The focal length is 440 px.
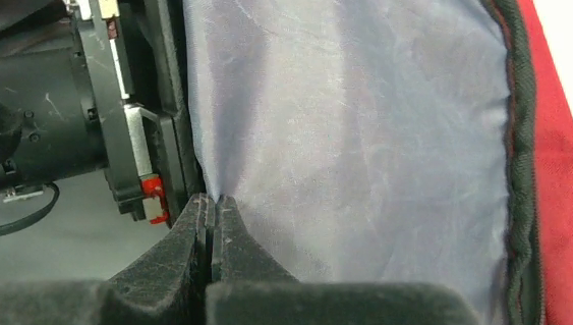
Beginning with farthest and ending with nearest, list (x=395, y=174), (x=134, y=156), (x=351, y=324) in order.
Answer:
1. (x=395, y=174)
2. (x=134, y=156)
3. (x=351, y=324)

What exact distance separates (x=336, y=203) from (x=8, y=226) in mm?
205

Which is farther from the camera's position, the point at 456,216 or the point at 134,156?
the point at 456,216

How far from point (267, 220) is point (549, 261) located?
0.622 ft

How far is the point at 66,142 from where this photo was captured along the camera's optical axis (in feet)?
0.54

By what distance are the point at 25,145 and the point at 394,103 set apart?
15.7 cm

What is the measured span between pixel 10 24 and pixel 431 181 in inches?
10.28

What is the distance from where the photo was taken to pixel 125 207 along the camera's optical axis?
6.74 inches

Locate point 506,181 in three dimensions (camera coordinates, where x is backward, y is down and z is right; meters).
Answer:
(-0.243, 0.010, 0.112)

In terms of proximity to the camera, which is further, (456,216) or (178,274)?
(456,216)

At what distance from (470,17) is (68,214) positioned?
26.0 cm

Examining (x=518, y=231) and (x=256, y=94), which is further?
(x=518, y=231)

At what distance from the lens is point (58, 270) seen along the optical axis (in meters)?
0.28

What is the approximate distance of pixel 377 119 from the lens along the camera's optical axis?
203 millimetres

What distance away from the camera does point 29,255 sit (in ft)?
0.90

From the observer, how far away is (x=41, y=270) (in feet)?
0.90

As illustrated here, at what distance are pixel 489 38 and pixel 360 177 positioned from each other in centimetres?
9.4

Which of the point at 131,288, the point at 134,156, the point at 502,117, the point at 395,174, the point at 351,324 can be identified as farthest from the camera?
the point at 502,117

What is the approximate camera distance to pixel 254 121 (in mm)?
173

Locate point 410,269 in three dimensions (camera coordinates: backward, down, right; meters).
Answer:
(-0.220, 0.051, 0.058)

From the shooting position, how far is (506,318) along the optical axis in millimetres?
251

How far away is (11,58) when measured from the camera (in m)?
0.16

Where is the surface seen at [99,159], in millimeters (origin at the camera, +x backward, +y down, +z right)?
(-176, -1, -78)
